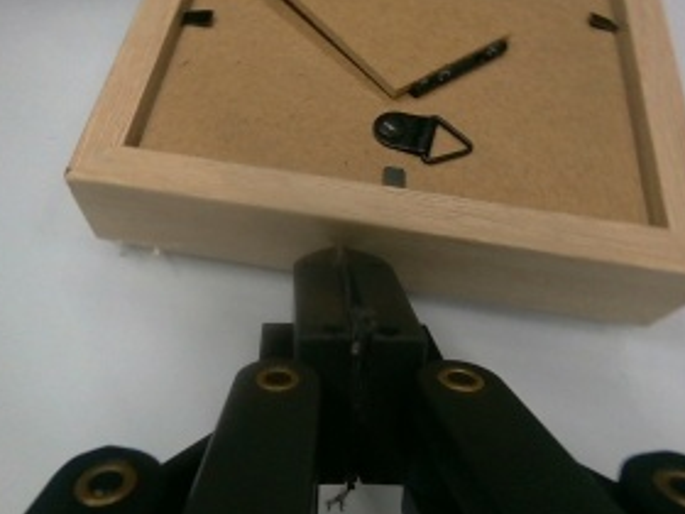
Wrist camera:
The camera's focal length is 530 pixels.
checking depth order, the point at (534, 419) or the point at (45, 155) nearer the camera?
The point at (534, 419)
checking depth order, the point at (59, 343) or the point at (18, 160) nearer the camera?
The point at (59, 343)
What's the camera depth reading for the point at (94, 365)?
0.134 m
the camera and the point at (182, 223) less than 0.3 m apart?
Yep
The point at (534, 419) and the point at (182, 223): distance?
0.098 m
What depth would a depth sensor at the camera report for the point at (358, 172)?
0.146 m
